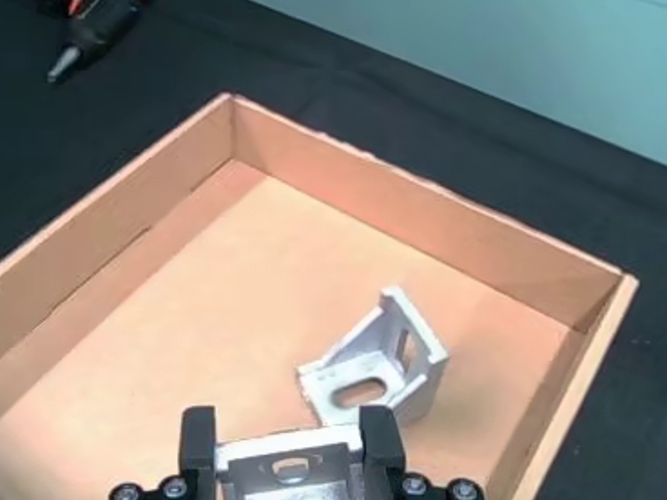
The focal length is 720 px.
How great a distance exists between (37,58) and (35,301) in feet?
0.68

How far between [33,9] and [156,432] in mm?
334

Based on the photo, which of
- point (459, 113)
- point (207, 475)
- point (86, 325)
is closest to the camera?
point (207, 475)

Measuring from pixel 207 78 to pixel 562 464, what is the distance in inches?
10.97

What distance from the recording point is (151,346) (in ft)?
0.96

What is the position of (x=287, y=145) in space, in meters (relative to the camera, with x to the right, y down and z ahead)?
(-0.023, -0.051, 0.345)

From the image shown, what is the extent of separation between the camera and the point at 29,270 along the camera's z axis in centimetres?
27.5

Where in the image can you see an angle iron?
[289, 482]

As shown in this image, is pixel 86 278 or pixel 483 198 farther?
pixel 483 198

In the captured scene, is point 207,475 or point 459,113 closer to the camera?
point 207,475

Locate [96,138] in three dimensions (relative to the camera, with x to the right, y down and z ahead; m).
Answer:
(-0.130, -0.061, 0.378)

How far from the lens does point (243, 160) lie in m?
0.37

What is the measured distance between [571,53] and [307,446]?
61.1 centimetres

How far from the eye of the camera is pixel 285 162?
35.3 centimetres

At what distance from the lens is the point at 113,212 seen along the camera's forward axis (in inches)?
12.05

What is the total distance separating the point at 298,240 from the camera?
1.110ft

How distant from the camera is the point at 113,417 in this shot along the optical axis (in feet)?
0.88

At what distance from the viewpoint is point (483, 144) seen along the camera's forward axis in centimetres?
39.8
